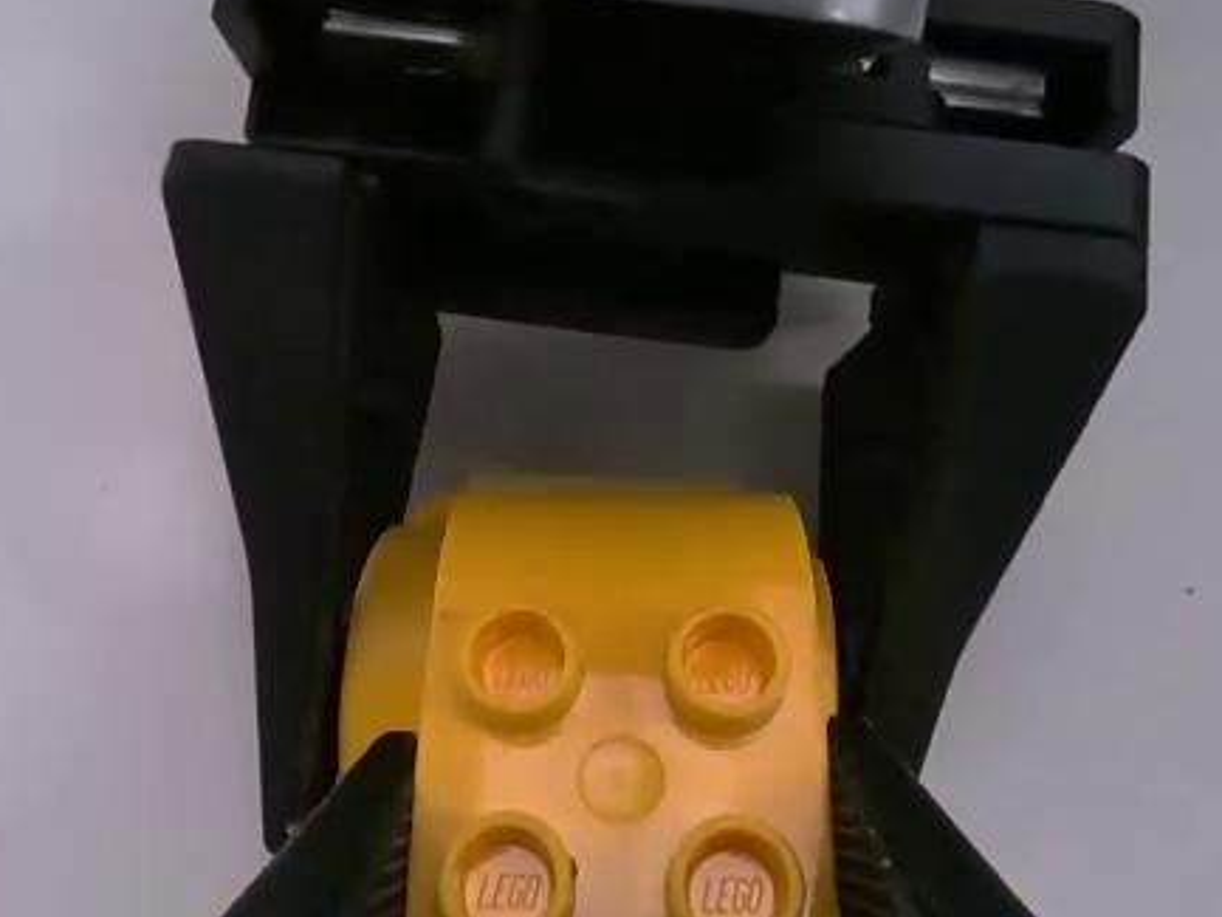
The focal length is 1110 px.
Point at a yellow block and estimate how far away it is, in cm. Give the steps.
Position in the image: (608, 658)
Opposite edges: (419, 768), (825, 768)
Apparent span = 825 - 419 = 406 px
Real span ~ 3.1 cm
Depth = focal length * real span / apparent span = 1110 * 3.1 / 406 = 8.5 cm
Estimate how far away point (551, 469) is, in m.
0.173
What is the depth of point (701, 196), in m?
0.111
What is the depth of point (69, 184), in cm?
20.8
